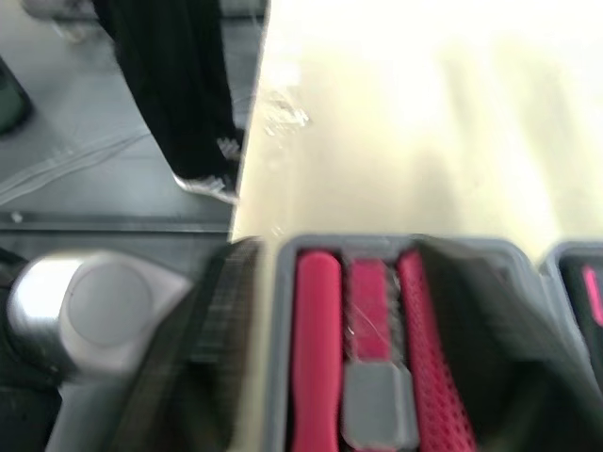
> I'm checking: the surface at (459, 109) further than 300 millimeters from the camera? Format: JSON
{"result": false}
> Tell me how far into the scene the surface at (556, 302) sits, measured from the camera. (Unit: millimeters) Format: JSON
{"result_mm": 157}
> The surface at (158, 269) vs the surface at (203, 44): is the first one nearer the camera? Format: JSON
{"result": true}
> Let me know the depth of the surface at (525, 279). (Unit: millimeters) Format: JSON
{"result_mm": 162}
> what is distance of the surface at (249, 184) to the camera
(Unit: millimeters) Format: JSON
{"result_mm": 224}
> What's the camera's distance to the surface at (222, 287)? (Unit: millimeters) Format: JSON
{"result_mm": 69}
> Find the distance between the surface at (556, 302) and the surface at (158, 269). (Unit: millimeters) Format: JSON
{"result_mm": 276}
